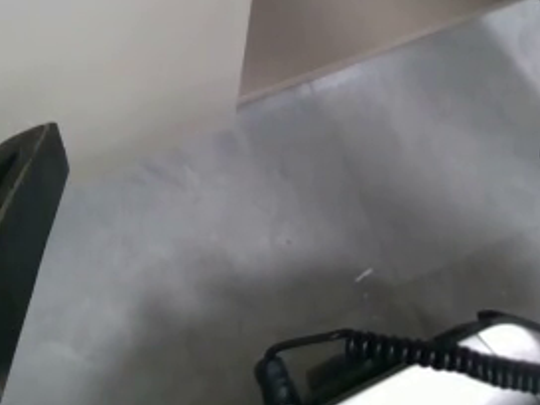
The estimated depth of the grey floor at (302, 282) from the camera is 74.2 centimetres.
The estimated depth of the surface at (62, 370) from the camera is 70.1 centimetres.
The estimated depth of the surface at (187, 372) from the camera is 71.7 centimetres.
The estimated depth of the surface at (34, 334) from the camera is 70.3 centimetres.
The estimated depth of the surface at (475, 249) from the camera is 77.0 centimetres.
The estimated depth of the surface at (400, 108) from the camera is 78.8 centimetres.
